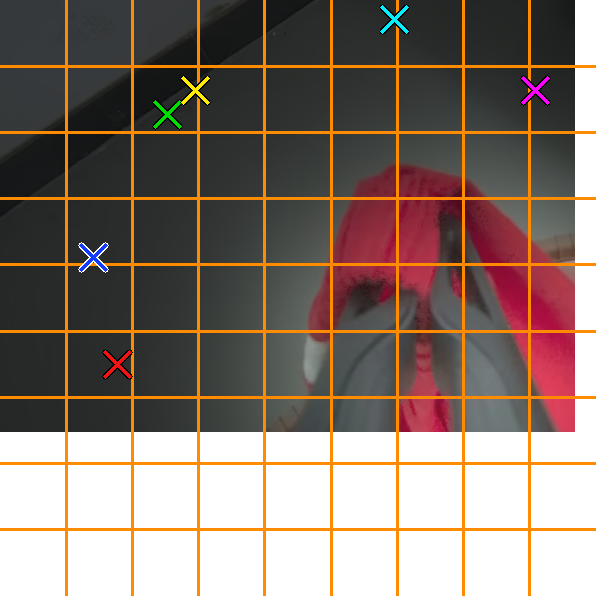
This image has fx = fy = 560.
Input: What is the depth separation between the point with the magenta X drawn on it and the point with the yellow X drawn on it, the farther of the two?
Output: Approximately 169mm.
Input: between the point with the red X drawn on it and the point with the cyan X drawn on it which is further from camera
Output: The point with the cyan X drawn on it sits farther back.
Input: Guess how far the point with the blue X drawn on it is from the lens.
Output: 604mm or so.
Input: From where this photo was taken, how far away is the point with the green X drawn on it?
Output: It's about 671mm away.
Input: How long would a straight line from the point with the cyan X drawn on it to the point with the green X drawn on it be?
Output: 277mm
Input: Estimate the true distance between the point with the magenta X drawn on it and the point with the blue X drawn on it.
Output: 463mm or so.
